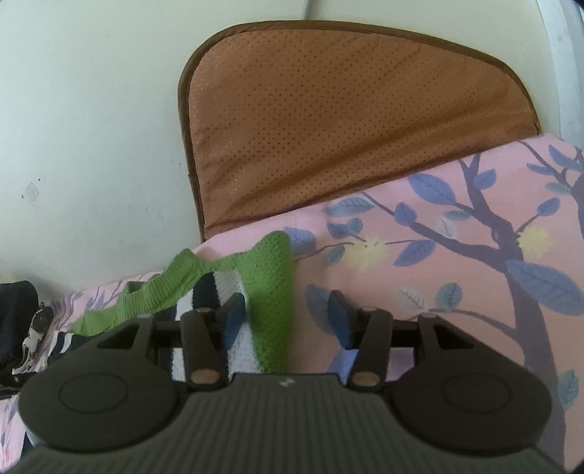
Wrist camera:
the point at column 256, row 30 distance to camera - 0.17m.
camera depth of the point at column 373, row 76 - 0.19m.
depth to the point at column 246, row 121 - 0.21m.
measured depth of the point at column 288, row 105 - 0.21m.
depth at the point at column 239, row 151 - 0.23m.
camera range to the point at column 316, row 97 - 0.20m.
